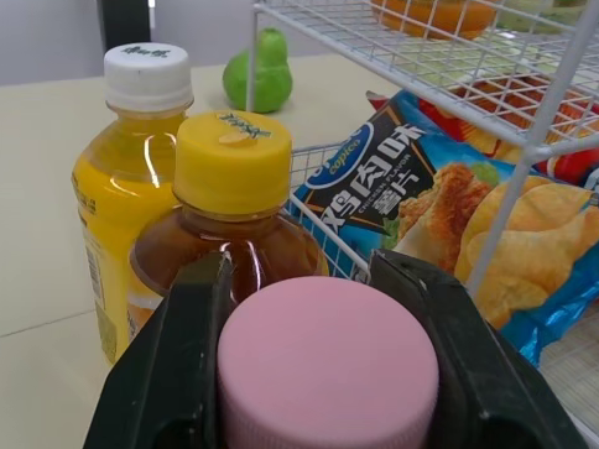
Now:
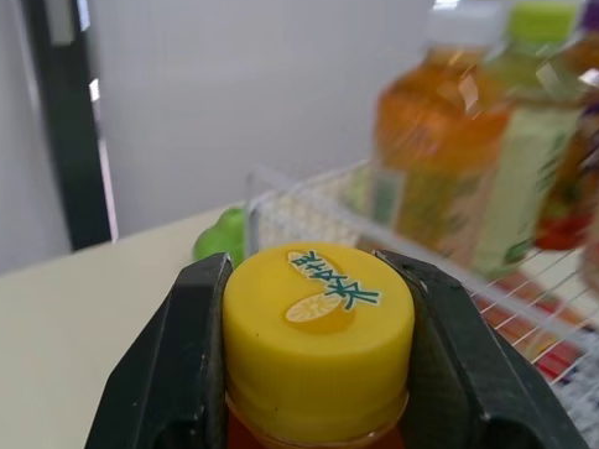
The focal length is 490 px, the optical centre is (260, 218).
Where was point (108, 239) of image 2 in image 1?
hidden
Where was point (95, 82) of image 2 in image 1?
out of view
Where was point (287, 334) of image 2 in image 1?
moved
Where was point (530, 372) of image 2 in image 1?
on the gripper
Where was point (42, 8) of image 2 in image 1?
out of view
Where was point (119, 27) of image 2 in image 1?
out of view
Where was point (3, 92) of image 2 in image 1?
out of view
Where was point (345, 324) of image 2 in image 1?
moved
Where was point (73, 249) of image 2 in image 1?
hidden
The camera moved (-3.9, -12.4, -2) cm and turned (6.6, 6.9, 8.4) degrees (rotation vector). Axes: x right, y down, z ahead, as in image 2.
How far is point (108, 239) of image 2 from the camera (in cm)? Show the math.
Same point in image 1: hidden, so can't triangulate
Depth ≈ 74.2 cm
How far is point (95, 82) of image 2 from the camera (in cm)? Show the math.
Same point in image 1: out of view, so can't triangulate
Depth ≈ 65.1 cm
